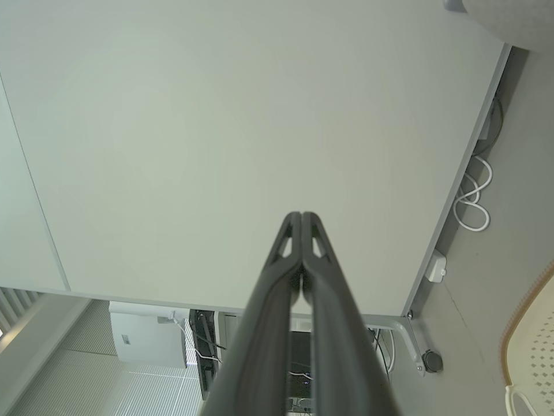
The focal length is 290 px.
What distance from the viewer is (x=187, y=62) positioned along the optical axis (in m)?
0.633

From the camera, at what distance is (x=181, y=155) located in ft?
2.438

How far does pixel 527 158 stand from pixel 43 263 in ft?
4.608

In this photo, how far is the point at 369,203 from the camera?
2.514 ft

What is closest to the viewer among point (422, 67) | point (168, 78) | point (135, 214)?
point (422, 67)

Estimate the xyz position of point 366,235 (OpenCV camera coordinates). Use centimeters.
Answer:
(26.7, 8.1, 82.0)

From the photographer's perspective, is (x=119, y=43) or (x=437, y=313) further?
(x=437, y=313)

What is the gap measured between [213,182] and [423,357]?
0.833m

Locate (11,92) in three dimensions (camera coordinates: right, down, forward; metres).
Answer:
(-0.624, -0.271, 0.688)

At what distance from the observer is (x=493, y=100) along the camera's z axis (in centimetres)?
66.9

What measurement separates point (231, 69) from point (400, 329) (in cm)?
96.5

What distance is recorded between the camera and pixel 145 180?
78.4 cm

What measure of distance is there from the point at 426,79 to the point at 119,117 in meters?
0.726

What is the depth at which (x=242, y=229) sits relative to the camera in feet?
2.761

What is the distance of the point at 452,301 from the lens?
2.608 feet

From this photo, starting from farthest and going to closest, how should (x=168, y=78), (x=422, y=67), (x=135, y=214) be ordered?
(x=135, y=214) → (x=168, y=78) → (x=422, y=67)

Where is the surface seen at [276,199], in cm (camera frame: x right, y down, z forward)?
(-0.1, -2.4, 78.4)

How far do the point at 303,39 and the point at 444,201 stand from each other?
1.830 ft

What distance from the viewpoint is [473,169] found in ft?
2.447

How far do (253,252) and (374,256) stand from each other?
377 mm

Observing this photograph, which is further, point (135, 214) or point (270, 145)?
point (135, 214)

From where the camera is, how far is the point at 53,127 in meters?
0.726
